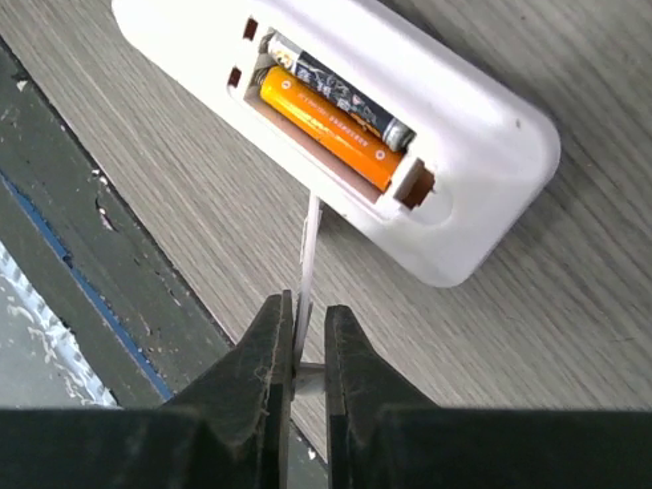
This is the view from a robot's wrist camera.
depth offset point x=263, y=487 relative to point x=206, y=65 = -4 in
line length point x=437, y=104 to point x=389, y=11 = 1 in
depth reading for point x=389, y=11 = 5 in
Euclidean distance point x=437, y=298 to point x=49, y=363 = 10 in
